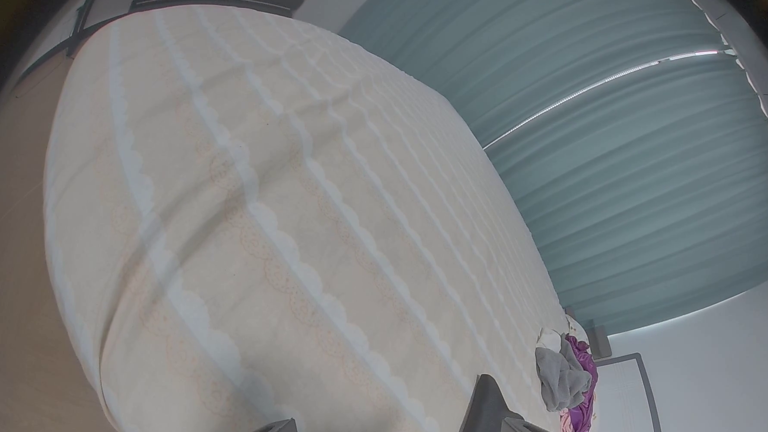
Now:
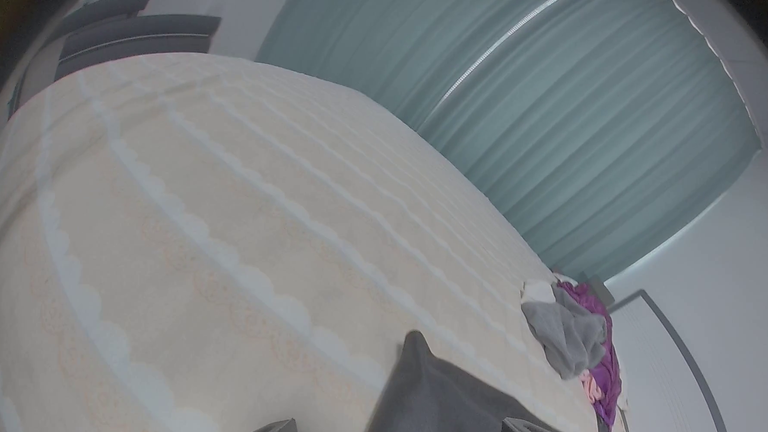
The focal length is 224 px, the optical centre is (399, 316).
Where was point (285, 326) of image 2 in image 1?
[443, 359]
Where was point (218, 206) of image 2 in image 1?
[407, 271]
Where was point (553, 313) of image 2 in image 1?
[556, 361]
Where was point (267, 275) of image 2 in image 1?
[435, 328]
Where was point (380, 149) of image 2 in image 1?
[469, 196]
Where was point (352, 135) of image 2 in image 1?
[453, 180]
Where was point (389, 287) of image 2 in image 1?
[476, 337]
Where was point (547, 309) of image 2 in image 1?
[552, 357]
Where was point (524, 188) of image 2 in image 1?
[564, 231]
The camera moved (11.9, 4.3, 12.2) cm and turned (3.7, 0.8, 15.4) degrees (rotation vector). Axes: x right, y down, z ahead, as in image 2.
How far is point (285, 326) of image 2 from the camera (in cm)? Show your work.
In image 1: (443, 359)
Lens distortion: too large to triangulate
Depth by eye ≈ 11.5 cm
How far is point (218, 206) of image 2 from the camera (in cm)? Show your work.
In image 1: (407, 271)
Lens distortion: too large to triangulate
Depth by eye ≈ 11.9 cm
